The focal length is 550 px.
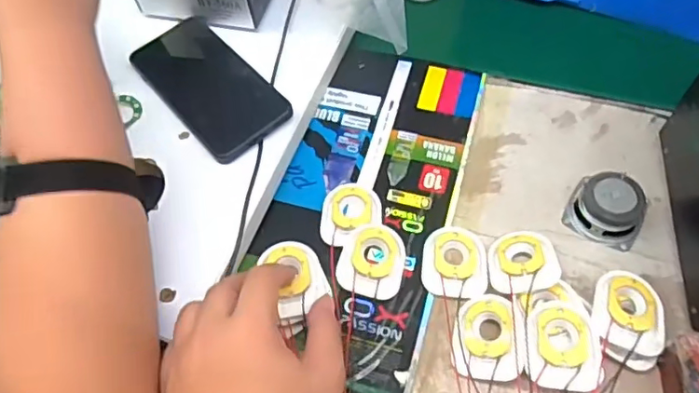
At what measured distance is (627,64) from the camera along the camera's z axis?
2.010 feet

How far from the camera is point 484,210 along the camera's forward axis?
1.507 feet

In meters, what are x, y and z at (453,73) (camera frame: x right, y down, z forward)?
(0.100, -0.119, 0.528)

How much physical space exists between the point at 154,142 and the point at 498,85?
318mm

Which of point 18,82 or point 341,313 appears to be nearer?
point 18,82

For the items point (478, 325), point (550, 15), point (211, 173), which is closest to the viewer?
point (478, 325)

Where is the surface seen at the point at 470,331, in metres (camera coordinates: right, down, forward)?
(0.086, 0.095, 0.397)

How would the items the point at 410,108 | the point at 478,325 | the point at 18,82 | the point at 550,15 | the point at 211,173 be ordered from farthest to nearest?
the point at 550,15 > the point at 410,108 > the point at 211,173 > the point at 478,325 > the point at 18,82

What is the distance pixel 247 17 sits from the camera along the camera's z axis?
20.59 inches

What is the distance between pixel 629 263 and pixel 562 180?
8.5 centimetres

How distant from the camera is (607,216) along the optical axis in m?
0.422

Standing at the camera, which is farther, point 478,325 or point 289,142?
point 289,142

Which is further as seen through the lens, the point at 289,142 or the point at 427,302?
the point at 289,142

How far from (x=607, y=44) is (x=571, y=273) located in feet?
1.027

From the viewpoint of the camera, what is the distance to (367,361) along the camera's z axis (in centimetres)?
39.9

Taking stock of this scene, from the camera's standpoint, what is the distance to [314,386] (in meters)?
0.332

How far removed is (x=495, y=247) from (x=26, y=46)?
358 mm

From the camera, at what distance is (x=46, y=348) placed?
30.3cm

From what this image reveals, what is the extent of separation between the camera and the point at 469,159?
48.3 centimetres

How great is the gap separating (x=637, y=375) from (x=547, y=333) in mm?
66

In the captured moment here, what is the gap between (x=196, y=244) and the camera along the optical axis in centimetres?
42.7

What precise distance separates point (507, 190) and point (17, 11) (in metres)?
0.384

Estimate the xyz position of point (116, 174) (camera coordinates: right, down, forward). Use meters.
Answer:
(-0.159, -0.015, 0.379)
